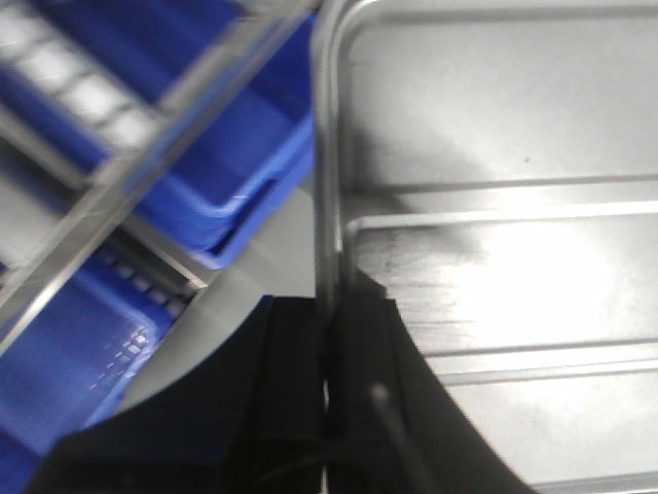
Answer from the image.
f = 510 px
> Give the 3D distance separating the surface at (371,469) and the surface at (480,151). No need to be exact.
4 inches
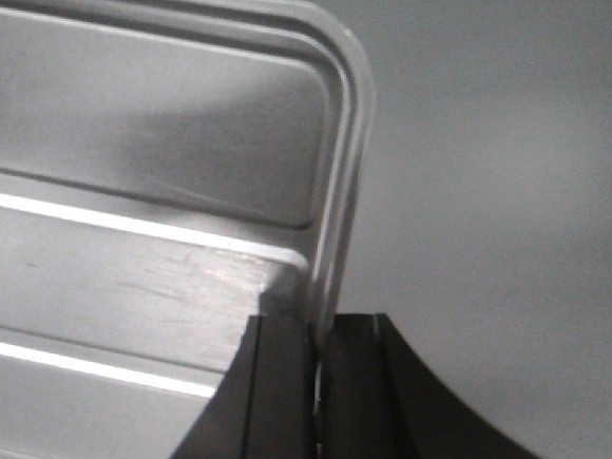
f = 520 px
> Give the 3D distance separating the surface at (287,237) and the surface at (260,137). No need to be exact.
1 inch
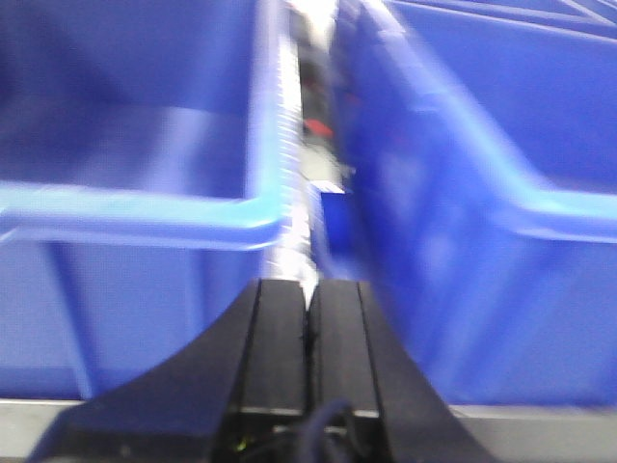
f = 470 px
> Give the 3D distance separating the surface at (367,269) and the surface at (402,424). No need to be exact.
15 inches
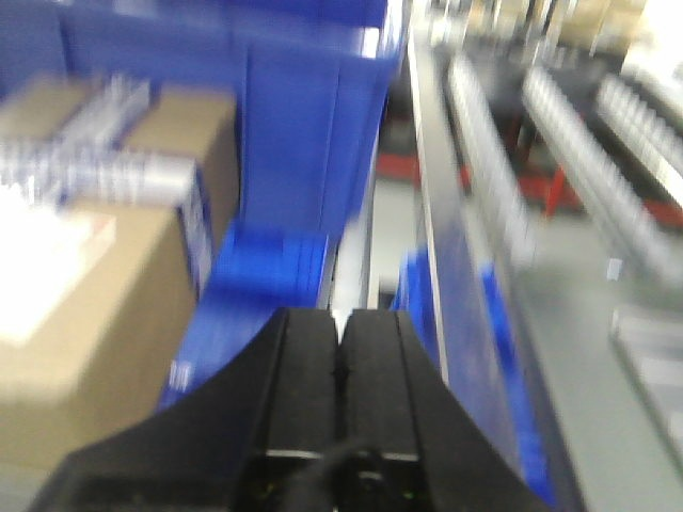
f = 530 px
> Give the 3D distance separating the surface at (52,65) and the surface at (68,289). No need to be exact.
8 inches
